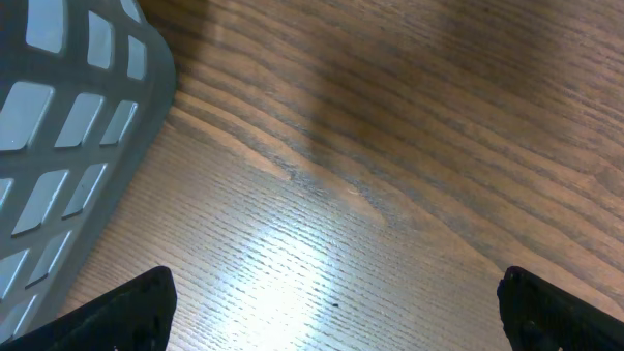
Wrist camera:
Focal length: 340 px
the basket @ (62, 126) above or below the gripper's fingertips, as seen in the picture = above
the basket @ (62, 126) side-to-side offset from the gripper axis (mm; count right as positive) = -91
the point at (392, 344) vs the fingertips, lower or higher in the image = lower
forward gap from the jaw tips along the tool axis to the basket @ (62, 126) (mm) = 36
